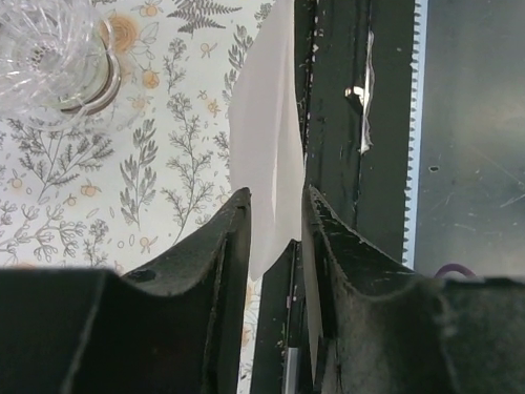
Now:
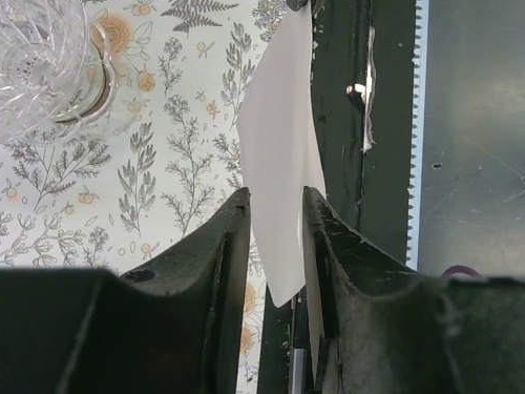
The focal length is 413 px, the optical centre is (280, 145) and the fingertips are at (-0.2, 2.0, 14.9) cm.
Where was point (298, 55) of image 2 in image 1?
[284, 44]
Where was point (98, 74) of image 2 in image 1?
[102, 65]
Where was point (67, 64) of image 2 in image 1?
[73, 49]
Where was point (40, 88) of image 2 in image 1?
[47, 75]
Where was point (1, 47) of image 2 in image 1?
[12, 35]
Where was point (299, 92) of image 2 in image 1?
[284, 84]
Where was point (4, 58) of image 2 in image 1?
[15, 45]
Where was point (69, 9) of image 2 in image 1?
out of view
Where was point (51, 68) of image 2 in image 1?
[59, 58]
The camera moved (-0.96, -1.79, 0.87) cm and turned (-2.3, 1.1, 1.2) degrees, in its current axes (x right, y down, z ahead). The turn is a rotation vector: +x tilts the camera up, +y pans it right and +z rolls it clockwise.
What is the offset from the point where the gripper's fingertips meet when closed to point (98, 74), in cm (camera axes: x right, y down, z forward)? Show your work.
In image 1: (102, 65)
Lens distortion: small
Without the rotation = (102, 65) rotated by (2.3, -1.1, -1.2) degrees = (89, 51)
Disparity in y = 51 - 74 = -23 px
Pixels from centre = 51 - 145 = -94 px
Depth = (focal length * move down - pixels from centre * move ahead) / disparity = (413 * (-1.79) - (-94) * 0.87) / (-23) = (-739.27 - (-81.78)) / (-23) = -657.49 / (-23) = 28.6 cm
Right of the camera = (x - centre x) * depth / focal length = (98 - 280) * 28.6 / 413 = -12.6 cm
Down from the camera = (y - centre y) * depth / focal length = (74 - 145) * 28.6 / 413 = -4.9 cm
Offset = (right, down, depth) - fingertips = (-12.6, -4.9, 28.6) - (-0.2, 2.0, 14.9) = (-12.4, -6.9, 13.7) cm
Is that point where the fingertips would close? no
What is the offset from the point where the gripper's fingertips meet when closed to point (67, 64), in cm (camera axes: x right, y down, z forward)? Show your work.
In image 1: (73, 49)
Lens distortion: small
Without the rotation = (73, 49) rotated by (2.3, -1.1, -1.2) degrees = (59, 35)
Disparity in y = 35 - 64 = -29 px
Pixels from centre = 35 - 145 = -110 px
Depth = (focal length * move down - pixels from centre * move ahead) / disparity = (413 * (-1.79) - (-110) * 0.87) / (-29) = (-739.27 - (-95.7)) / (-29) = -643.57 / (-29) = 22.2 cm
Right of the camera ≈ -11.6 cm
Down from the camera ≈ -4.4 cm
Offset = (right, down, depth) - fingertips = (-11.6, -4.4, 22.2) - (-0.2, 2.0, 14.9) = (-11.4, -6.4, 7.3) cm
Is that point where the fingertips would close? no
